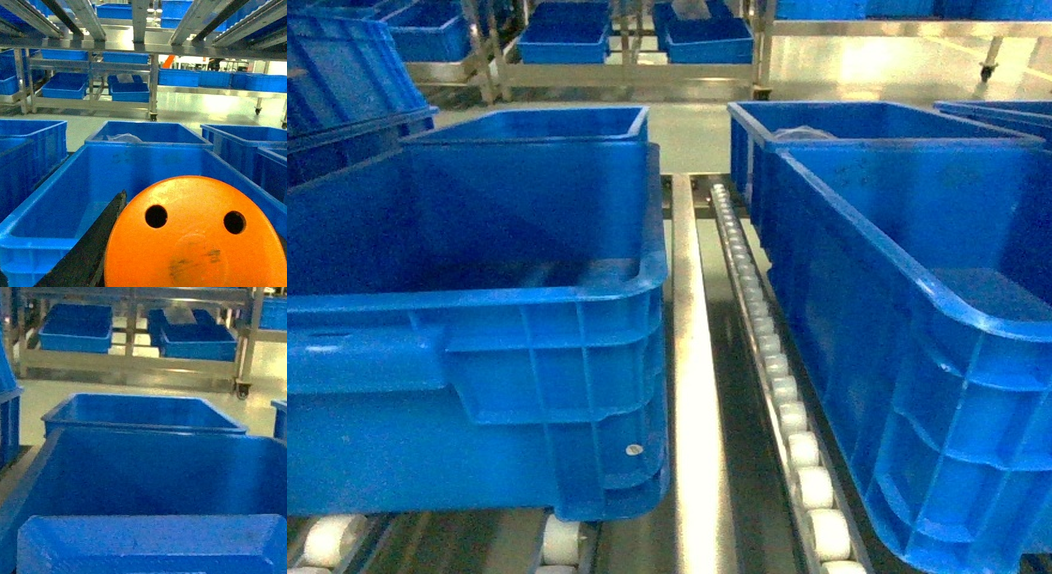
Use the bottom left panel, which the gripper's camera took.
The estimated depth of point (276, 435) from the camera is 106.2 cm.
The actual distance between point (198, 419) and point (276, 435) is close to 19.5 cm.
Seen from the camera, point (74, 502) lies at a depth of 62.8 cm.
The scene depth at point (278, 411) is 105.5 cm.
The actual distance between point (87, 414) and point (278, 411) is close to 45.6 cm.
Between point (17, 446) and point (45, 479), the more distant from the lens is point (17, 446).
In camera coordinates, point (198, 419) has a depth of 103.0 cm.
